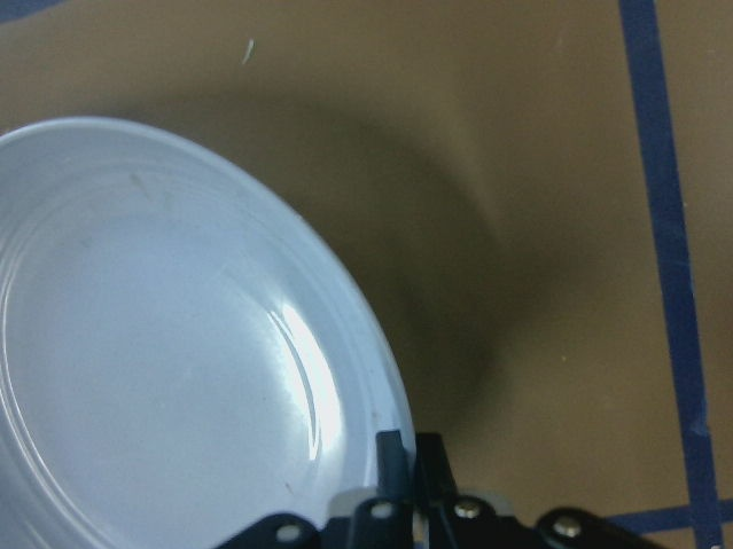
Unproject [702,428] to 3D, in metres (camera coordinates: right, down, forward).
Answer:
(0.118, 0.054, 0.186)

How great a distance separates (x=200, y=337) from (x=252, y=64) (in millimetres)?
91

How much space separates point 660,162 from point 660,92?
21 millimetres

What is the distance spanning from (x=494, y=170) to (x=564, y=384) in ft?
0.263

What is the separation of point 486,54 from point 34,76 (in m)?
0.156

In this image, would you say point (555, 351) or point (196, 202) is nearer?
point (196, 202)

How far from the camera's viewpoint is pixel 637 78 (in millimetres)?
161

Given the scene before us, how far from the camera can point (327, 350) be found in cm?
16.4

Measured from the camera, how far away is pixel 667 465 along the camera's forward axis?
7.54 inches

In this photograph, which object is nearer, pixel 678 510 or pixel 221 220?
pixel 221 220

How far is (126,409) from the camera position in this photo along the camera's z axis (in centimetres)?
18.3

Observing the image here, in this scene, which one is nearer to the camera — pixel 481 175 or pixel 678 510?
pixel 481 175

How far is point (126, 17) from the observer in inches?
6.99

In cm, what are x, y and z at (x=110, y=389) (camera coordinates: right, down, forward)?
(-8.7, 3.9, 18.2)

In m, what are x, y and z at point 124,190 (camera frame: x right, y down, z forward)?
(-0.075, -0.026, 0.165)

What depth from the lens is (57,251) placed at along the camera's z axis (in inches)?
6.83

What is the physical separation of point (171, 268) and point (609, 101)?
0.146 m

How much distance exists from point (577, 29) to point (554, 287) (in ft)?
0.266

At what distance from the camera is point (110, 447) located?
18.6 centimetres

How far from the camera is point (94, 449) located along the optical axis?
0.616ft

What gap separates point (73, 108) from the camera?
0.618 ft
